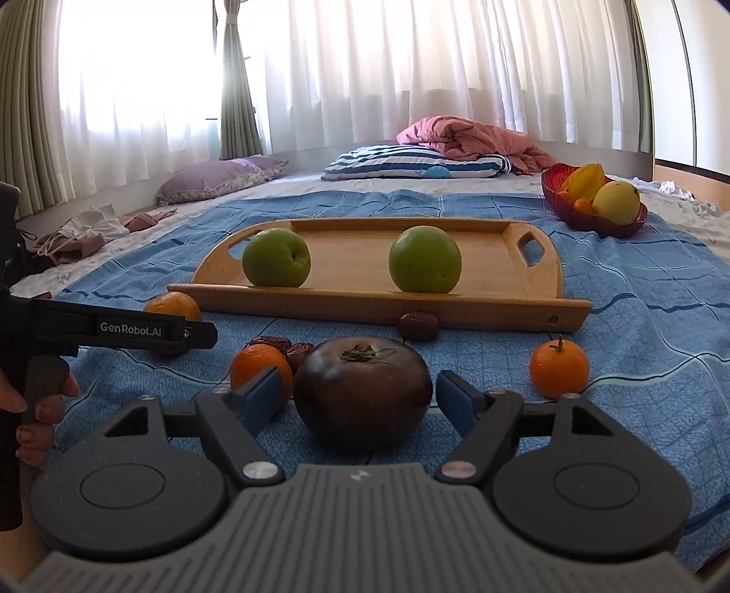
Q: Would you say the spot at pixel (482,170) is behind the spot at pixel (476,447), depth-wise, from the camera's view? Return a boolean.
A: true
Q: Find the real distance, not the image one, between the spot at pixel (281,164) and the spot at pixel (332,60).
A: 65.1 cm
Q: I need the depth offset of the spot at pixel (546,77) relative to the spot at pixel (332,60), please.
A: -21.4 cm
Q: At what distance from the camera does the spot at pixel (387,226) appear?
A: 47.7 cm
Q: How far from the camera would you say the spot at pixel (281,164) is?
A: 173.4 cm
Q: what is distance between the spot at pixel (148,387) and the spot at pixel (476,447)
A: 21.0 cm
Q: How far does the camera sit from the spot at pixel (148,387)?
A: 18.8 cm
